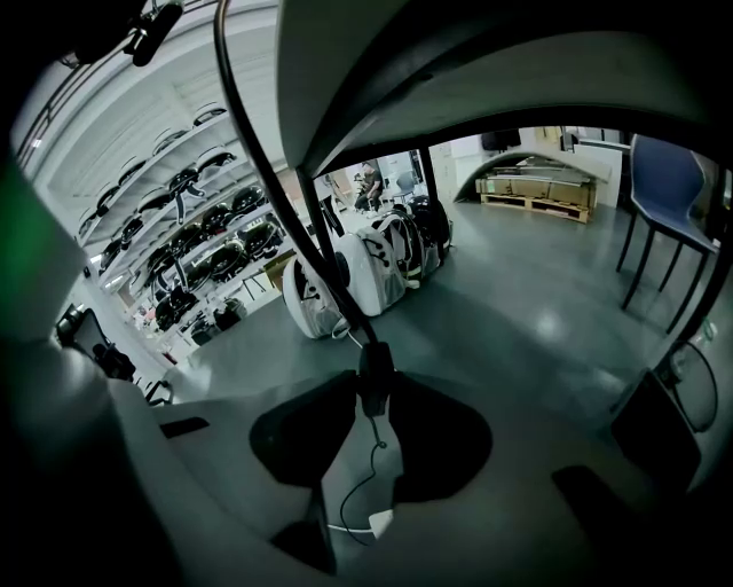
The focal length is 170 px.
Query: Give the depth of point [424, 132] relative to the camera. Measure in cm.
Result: 46.7 centimetres
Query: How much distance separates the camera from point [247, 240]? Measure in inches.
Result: 54.2 inches
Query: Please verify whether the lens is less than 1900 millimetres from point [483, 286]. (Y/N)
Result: Y
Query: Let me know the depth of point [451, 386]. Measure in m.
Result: 0.499 metres
